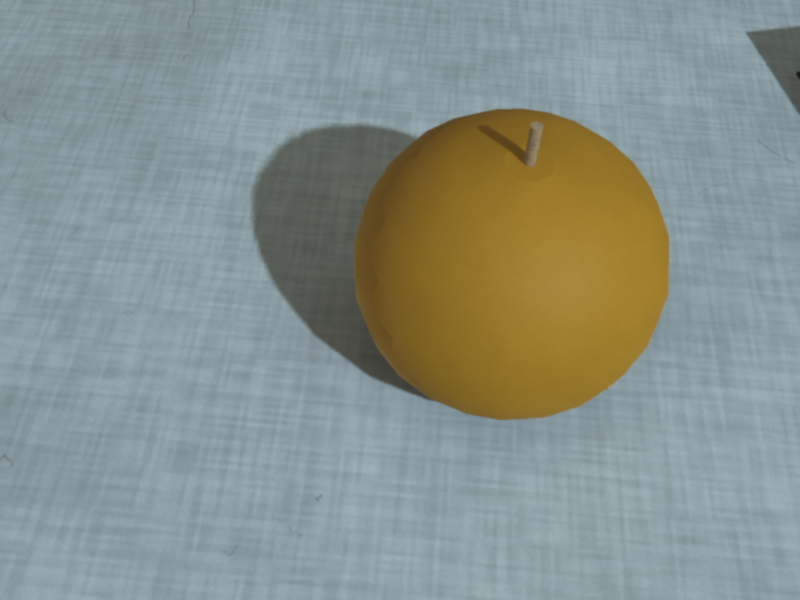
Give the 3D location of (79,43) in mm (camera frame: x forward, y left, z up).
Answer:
(313, 107, 86)

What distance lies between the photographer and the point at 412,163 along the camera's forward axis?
20.2 cm

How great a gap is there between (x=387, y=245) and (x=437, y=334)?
22 millimetres

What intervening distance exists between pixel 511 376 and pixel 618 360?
0.96 inches

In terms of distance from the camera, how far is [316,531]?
0.704 ft

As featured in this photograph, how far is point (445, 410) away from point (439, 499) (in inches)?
0.95

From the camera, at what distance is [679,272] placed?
264 mm

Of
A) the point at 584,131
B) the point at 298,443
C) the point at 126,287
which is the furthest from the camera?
the point at 126,287

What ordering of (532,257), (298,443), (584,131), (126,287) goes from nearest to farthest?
(532,257) → (584,131) → (298,443) → (126,287)

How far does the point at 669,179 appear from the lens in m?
0.285

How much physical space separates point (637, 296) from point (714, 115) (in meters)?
0.135

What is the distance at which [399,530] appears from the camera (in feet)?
0.706

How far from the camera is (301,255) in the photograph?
0.861ft

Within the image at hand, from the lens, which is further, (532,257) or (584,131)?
(584,131)

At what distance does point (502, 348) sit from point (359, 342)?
2.56 inches

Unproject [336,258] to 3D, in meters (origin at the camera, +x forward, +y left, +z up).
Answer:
(0.262, 0.018, 0.012)

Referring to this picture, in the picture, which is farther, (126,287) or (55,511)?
(126,287)

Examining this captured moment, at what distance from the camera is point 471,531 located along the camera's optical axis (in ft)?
0.708

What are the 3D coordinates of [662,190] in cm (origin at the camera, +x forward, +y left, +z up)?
(28.2, -7.9, 3.3)

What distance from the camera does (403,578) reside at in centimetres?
20.9

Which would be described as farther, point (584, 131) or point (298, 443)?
point (298, 443)

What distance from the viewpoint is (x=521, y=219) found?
0.186m

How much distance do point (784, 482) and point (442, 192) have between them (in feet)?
0.367
